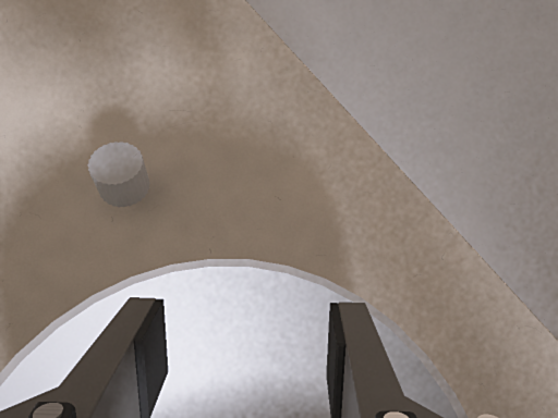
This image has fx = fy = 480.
Give an estimate of the distance between the cap located at (119, 173) and the point at (451, 384). In centimeters, please. About 18.5 cm apart.
I'm trying to figure out if the point at (86, 173) or the point at (451, 384) is closer to the camera. Which? The point at (451, 384) is closest.
Less than 11 cm between the lens and the cap located at (119, 173)? No
